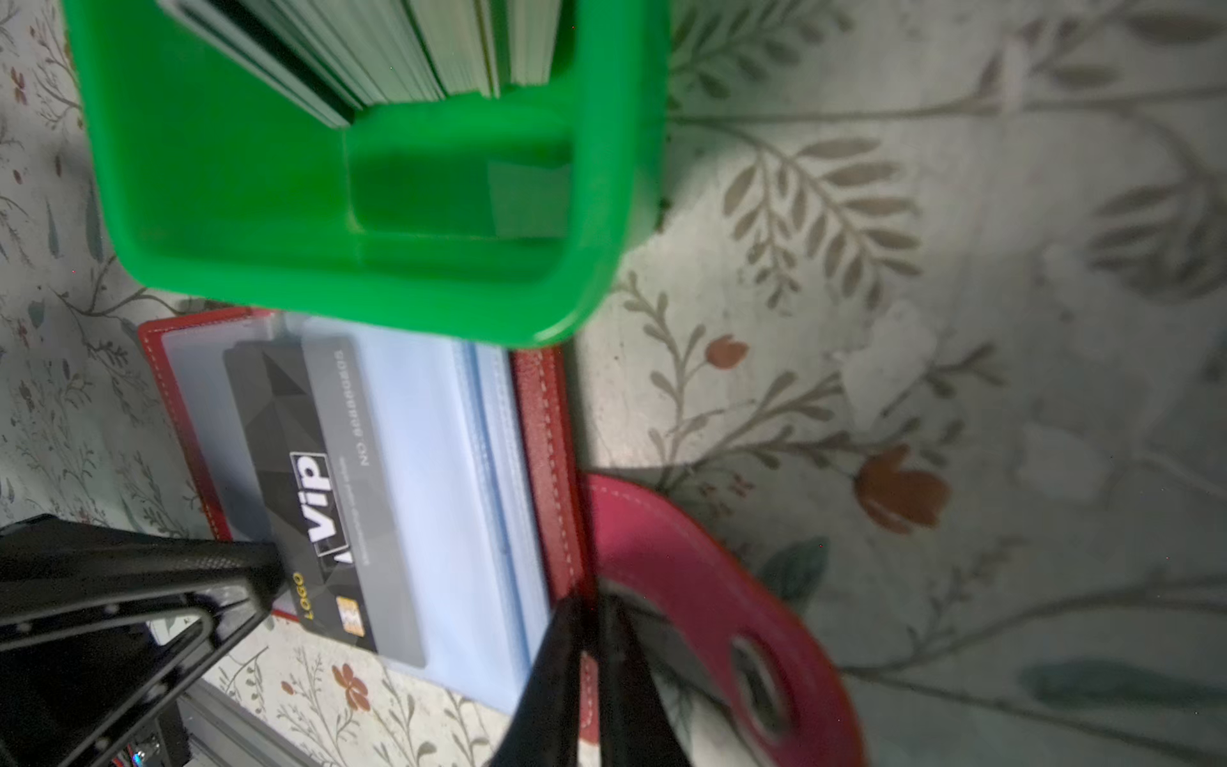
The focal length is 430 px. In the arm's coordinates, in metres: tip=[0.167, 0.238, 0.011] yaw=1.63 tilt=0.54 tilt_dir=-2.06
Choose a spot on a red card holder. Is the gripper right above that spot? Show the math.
Red card holder: at (615, 534)
Going straight down, the gripper lands at: (588, 619)
Error right in the image ≈ 0.006 m
Error up in the image ≈ 0.022 m
Image right, in the arm's axes = (cos(yaw), sin(yaw)) = (cos(1.63), sin(1.63)) = (-0.059, 0.998)
Image up, in the arm's axes = (-sin(yaw), cos(yaw)) = (-0.998, -0.059)
Move = error right × image right + error up × image up = 0.006 × (-0.059, 0.998) + 0.022 × (-0.998, -0.059) = (-0.022, 0.005) m
Goal = tip + move = (0.167, 0.238) + (-0.022, 0.005) = (0.145, 0.243) m
Length of the move = √((-0.022)² + 0.005²) = 0.023 m
Lined up (within 0.02 m)? 0.023 ≥ 0.02, so no
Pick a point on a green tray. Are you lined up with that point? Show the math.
Green tray: at (457, 216)
Going straight down, the gripper lands at: (588, 619)
Error right in the image ≈ -0.029 m
Error up in the image ≈ 0.081 m
Image right, in the arm's axes = (cos(yaw), sin(yaw)) = (cos(1.63), sin(1.63)) = (-0.059, 0.998)
Image up, in the arm's axes = (-sin(yaw), cos(yaw)) = (-0.998, -0.059)
Move = error right × image right + error up × image up = -0.029 × (-0.059, 0.998) + 0.081 × (-0.998, -0.059) = (-0.079, -0.034) m
Goal = tip + move = (0.167, 0.238) + (-0.079, -0.034) = (0.088, 0.204) m
Length of the move = √((-0.079)² + (-0.034)²) = 0.086 m
Lined up (within 0.02 m)? 0.086 ≥ 0.02, so no
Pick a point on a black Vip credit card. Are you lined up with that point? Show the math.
Black Vip credit card: at (317, 464)
Going straight down, the gripper lands at: (588, 619)
Error right in the image ≈ -0.076 m
Error up in the image ≈ 0.025 m
Image right, in the arm's axes = (cos(yaw), sin(yaw)) = (cos(1.63), sin(1.63)) = (-0.059, 0.998)
Image up, in the arm's axes = (-sin(yaw), cos(yaw)) = (-0.998, -0.059)
Move = error right × image right + error up × image up = -0.076 × (-0.059, 0.998) + 0.025 × (-0.998, -0.059) = (-0.020, -0.077) m
Goal = tip + move = (0.167, 0.238) + (-0.020, -0.077) = (0.147, 0.161) m
Length of the move = √((-0.020)² + (-0.077)²) = 0.080 m
Lined up (within 0.02 m)? 0.080 ≥ 0.02, so no
